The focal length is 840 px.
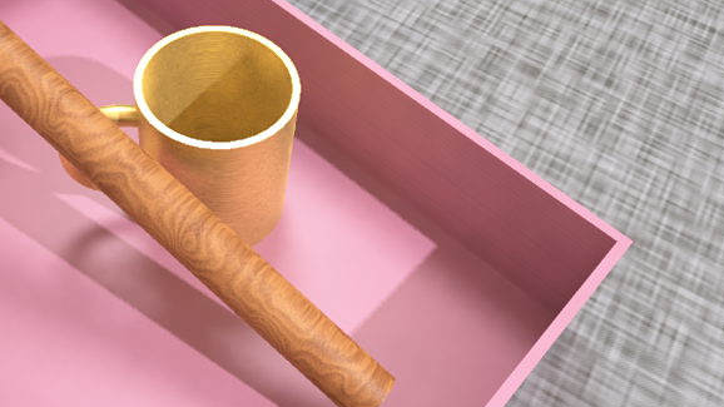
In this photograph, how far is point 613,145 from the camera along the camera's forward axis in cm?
50.3

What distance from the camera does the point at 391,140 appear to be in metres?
0.428

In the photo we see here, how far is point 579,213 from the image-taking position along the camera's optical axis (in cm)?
37.4

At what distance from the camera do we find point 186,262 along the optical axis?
1.125 feet

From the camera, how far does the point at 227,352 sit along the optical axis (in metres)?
0.387

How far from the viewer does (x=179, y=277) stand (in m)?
0.405

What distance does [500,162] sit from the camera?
38.5cm

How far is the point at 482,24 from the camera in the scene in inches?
21.57

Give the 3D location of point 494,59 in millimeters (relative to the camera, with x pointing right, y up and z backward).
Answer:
(82, 90, -531)

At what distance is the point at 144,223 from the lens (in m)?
0.341

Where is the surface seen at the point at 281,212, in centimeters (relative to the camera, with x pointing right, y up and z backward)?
(-4.2, -0.5, -43.0)
